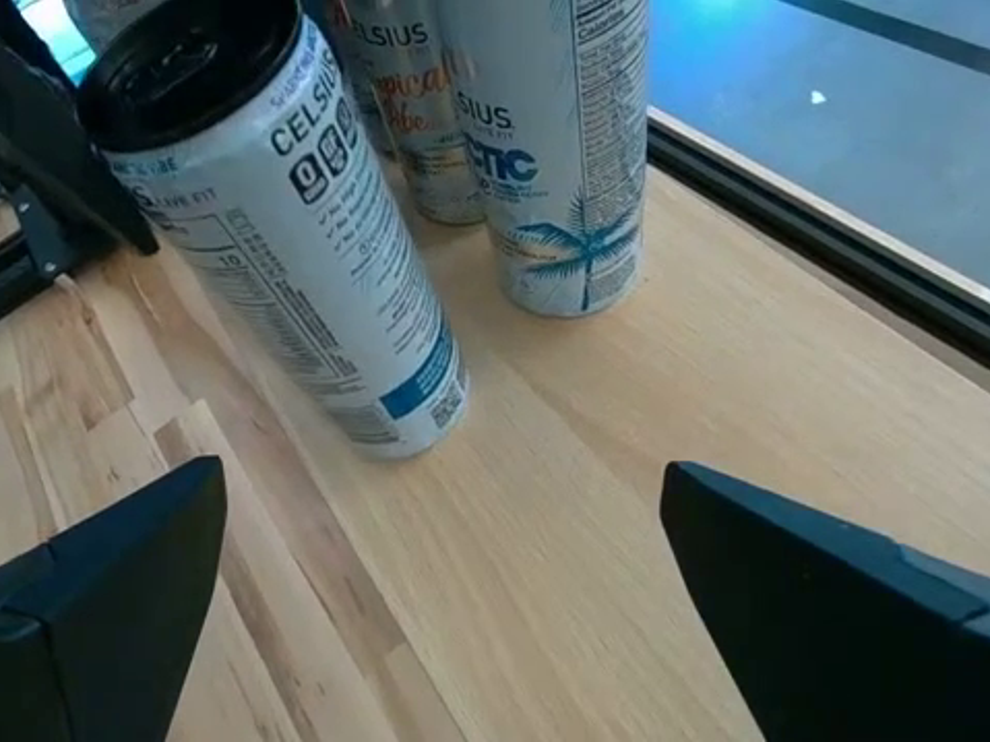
If the teal palm graphic @ (x=588, y=244) is pushed straight away from the white can @ (x=387, y=42), which way does the teal palm graphic @ (x=588, y=244) slide in the image, left or right? right
Looking at this photo, which side of the white can @ (x=387, y=42) holds the teal palm graphic @ (x=588, y=244), right or left? right
